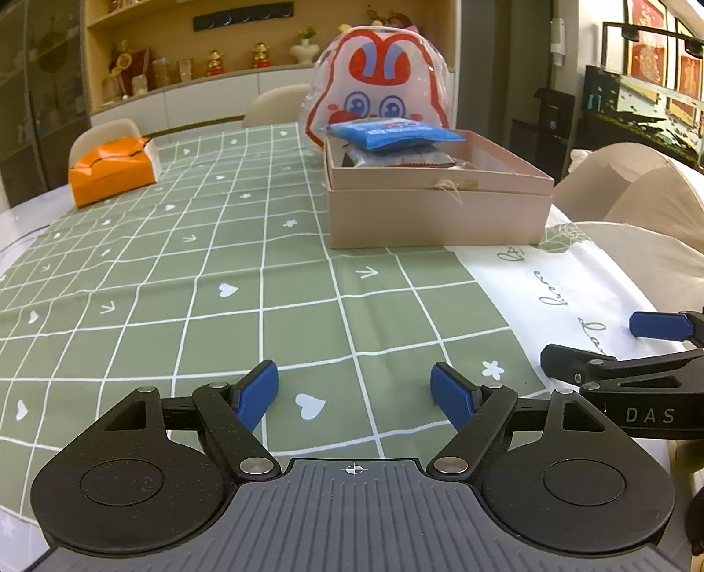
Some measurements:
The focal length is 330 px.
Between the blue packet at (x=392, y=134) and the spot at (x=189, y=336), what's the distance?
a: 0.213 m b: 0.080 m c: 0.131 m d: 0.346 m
a

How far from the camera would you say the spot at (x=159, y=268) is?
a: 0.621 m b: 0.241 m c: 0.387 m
b

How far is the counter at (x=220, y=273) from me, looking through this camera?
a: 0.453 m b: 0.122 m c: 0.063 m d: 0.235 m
d

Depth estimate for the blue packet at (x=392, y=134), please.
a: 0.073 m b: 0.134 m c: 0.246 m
c

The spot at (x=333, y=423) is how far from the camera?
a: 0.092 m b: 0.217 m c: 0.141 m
c

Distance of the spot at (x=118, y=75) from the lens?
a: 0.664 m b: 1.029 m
b

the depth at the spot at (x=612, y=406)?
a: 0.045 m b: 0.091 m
b

